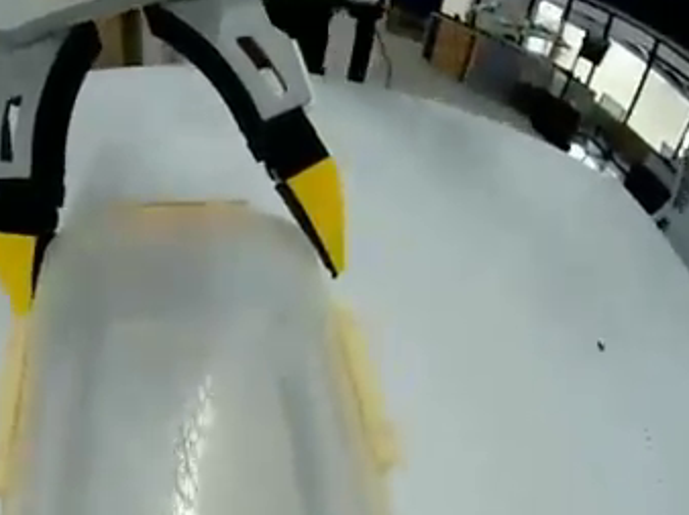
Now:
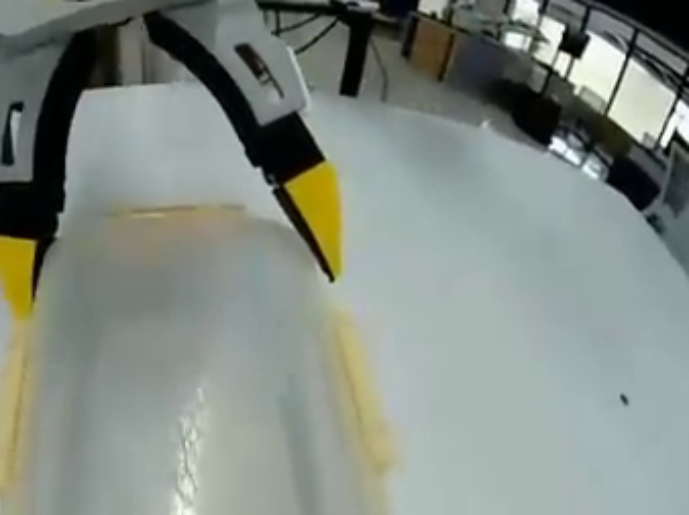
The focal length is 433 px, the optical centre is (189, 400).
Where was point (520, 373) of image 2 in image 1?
[490, 308]
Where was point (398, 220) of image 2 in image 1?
[382, 180]
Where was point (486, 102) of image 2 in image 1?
[504, 104]
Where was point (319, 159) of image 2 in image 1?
moved
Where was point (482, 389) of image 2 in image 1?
[450, 315]
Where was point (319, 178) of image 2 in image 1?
moved
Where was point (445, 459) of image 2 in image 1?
[410, 363]
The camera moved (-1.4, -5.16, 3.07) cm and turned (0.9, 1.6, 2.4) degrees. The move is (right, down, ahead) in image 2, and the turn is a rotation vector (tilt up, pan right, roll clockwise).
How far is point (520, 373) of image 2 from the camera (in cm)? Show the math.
Match in image 1: (490, 308)
Lens distortion: too large to triangulate
Estimated depth ≈ 22.1 cm
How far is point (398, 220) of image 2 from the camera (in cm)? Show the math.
Match in image 1: (382, 180)
Lens distortion: too large to triangulate
Estimated depth ≈ 29.6 cm
